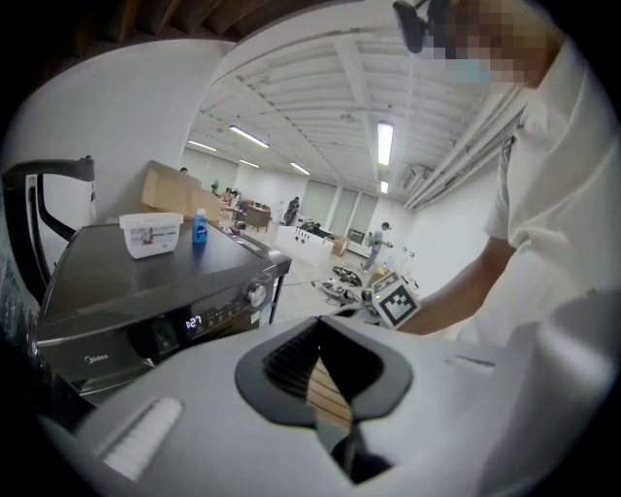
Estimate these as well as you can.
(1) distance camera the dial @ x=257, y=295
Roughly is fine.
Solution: Approx. 0.37 m.
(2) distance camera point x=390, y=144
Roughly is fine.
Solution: Approx. 1.64 m.
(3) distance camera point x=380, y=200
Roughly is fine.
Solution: Approx. 4.58 m.
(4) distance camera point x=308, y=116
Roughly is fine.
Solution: Approx. 2.12 m.
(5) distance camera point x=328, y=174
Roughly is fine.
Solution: Approx. 4.78 m.
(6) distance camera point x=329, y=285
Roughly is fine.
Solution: Approx. 2.63 m.
